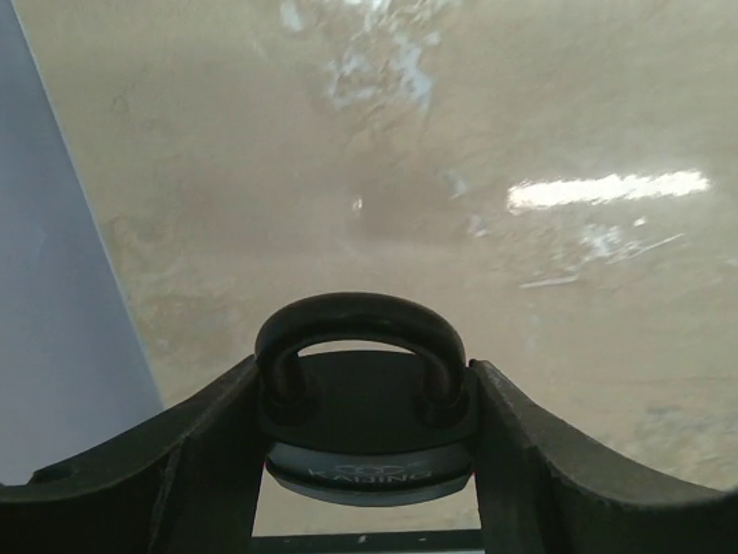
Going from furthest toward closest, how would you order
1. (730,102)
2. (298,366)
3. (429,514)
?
1. (429,514)
2. (730,102)
3. (298,366)

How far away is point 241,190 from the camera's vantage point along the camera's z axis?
0.788 feet

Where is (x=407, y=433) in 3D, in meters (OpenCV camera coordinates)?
(0.008, 0.034, 0.116)

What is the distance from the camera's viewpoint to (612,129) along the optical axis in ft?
0.69

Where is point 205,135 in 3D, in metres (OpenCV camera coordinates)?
(-0.069, -0.060, 0.231)

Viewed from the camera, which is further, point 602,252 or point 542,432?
point 602,252

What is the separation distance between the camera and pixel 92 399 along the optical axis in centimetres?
28.3

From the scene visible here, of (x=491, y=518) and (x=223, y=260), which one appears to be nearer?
(x=491, y=518)

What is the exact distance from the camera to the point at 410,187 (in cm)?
23.1

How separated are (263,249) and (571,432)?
7.24 inches

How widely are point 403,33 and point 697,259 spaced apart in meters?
0.16

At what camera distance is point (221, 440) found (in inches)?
3.97

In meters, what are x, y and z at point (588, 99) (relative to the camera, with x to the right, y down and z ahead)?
(0.087, -0.070, 0.207)

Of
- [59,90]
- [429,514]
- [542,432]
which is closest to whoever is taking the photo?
[542,432]

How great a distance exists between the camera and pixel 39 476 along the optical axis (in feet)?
0.24

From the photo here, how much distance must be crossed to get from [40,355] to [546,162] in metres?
0.24

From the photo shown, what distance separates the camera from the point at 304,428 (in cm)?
11.8

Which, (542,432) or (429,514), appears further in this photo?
(429,514)

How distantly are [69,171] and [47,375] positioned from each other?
96 mm

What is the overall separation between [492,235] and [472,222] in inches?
0.45

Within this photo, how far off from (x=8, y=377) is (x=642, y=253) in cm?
28.4

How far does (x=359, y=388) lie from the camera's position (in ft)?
0.41

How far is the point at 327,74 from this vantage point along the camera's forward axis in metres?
0.21
